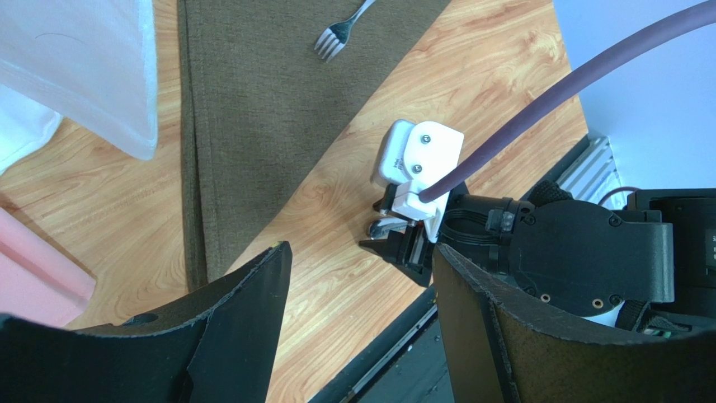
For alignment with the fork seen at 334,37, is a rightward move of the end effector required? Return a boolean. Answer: False
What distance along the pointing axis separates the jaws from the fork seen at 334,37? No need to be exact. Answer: About 11 inches
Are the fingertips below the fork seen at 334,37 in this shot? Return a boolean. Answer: True
